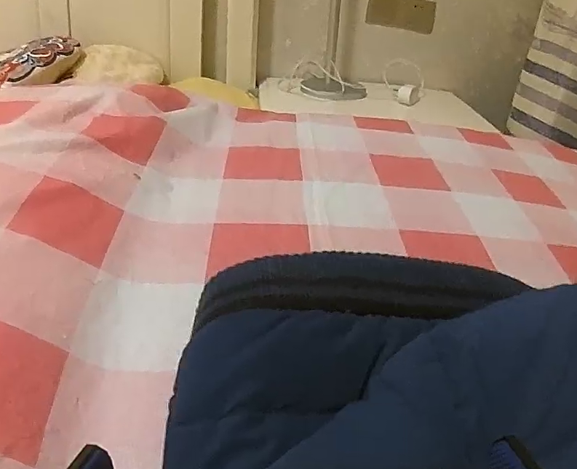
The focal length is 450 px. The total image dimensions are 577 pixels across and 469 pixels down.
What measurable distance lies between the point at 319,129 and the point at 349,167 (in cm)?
7.6

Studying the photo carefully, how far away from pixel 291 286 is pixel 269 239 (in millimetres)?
137

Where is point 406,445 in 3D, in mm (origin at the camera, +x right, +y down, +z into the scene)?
(26, 46, 88)

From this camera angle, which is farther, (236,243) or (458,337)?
(236,243)

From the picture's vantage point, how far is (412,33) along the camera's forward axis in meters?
1.045

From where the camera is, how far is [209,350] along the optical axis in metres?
0.110

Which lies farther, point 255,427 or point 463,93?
point 463,93

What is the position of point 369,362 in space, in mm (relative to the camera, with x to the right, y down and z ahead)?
(21, 32, 110)

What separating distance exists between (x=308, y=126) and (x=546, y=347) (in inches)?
12.87

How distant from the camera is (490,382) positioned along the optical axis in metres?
0.105

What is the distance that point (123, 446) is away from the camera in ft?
0.483

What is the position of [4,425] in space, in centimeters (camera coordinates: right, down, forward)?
(-10.6, 6.5, 13.0)

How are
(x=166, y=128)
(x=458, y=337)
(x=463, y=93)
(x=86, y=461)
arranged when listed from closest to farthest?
(x=86, y=461), (x=458, y=337), (x=166, y=128), (x=463, y=93)

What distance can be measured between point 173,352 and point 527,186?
12.81 inches

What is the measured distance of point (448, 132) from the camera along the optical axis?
43.8 cm

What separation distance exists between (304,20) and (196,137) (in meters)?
0.798

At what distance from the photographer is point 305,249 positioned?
255mm

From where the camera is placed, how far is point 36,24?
89.1 centimetres

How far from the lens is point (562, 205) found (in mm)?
340

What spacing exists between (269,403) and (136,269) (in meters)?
0.151

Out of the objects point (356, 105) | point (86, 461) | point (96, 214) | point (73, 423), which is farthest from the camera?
point (356, 105)

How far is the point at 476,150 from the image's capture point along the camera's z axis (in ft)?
1.336

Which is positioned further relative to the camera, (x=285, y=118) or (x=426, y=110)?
(x=426, y=110)
